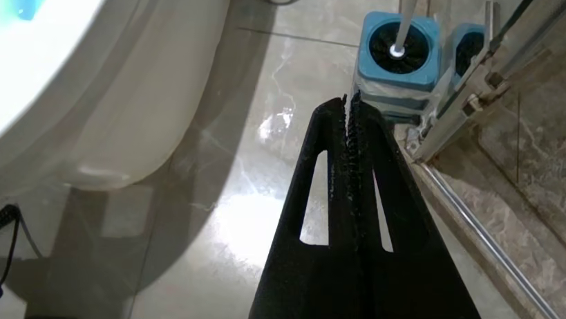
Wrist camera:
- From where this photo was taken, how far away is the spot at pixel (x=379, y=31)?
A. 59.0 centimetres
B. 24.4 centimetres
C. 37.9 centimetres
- A. 59.0 centimetres
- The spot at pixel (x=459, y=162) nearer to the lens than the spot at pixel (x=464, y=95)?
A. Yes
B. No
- B. No
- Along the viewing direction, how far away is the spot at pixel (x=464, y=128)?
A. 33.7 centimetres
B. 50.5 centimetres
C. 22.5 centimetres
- B. 50.5 centimetres
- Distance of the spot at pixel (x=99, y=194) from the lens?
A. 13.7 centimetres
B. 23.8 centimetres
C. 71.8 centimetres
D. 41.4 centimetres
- C. 71.8 centimetres
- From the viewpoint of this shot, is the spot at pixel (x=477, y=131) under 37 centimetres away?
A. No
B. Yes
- A. No
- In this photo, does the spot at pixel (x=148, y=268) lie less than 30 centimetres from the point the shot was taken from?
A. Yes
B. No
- B. No
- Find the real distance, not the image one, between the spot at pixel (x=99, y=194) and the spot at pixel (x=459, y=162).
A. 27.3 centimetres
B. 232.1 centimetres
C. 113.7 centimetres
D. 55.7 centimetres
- D. 55.7 centimetres
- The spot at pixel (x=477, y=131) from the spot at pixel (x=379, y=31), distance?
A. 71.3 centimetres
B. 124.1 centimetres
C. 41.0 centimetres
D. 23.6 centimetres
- D. 23.6 centimetres
